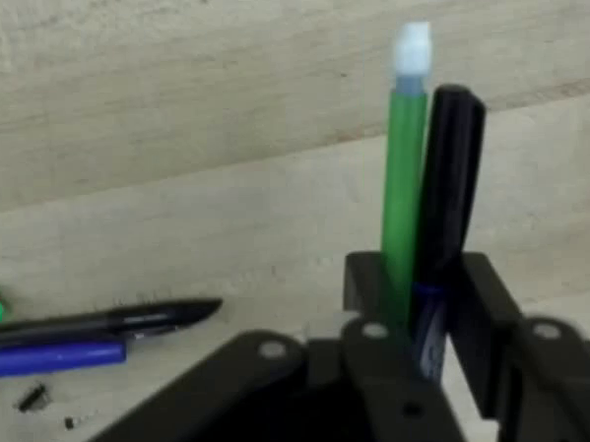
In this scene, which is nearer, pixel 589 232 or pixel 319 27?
pixel 319 27

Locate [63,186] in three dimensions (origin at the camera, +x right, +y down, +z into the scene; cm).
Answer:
(-7.8, -1.2, 24.2)

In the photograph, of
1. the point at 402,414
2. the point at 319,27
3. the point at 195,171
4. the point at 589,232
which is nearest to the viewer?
the point at 402,414

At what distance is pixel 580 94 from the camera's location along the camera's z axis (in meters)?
0.25

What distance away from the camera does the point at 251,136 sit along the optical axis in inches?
9.51

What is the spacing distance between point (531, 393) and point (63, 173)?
172 mm

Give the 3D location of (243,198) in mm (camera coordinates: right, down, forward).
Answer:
(-18, -8, 254)

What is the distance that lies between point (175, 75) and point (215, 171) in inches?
1.45

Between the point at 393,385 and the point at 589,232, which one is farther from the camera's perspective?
the point at 589,232

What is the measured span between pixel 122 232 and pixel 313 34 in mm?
96

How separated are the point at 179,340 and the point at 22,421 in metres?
0.08

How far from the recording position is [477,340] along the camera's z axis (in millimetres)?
150

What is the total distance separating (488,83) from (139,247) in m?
0.13

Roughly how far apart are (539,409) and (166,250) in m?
0.17

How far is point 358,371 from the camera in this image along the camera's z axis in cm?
11.4

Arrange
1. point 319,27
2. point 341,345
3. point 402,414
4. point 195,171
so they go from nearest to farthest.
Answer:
point 402,414 < point 341,345 < point 319,27 < point 195,171

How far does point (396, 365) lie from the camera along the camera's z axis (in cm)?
11.6

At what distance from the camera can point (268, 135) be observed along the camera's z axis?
242mm

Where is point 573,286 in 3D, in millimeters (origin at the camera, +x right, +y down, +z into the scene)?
(115, 27, 300)

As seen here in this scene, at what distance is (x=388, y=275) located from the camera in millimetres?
155

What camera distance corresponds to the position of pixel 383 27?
0.747 ft

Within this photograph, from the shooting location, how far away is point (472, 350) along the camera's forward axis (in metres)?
0.15
